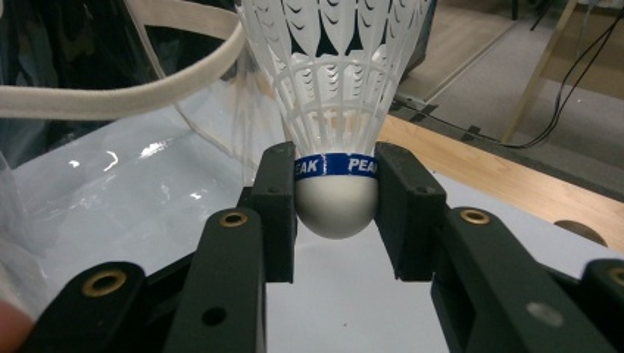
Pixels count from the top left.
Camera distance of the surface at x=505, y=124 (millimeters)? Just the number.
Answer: 1597
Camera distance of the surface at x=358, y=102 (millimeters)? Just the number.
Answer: 98
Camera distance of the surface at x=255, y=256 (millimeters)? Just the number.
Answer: 62
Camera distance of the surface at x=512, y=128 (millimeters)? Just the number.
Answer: 1458
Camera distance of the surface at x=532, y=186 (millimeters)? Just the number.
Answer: 374
